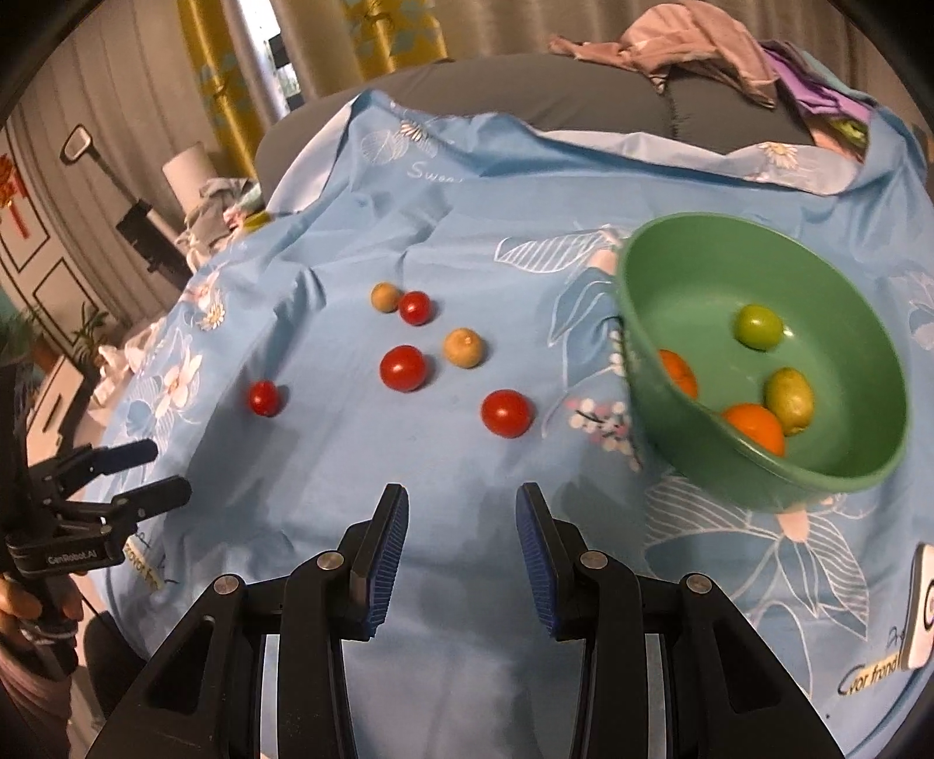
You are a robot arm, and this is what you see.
Question: Imagine arms parked at each side of the frame. Which arm, right or left, would need to stretch less to reach the green bowl at x=689, y=270?
Answer: Right

Question: Pushing it away from the image centre, which direction does the green bowl at x=689, y=270 go: right or left?
Answer: Right

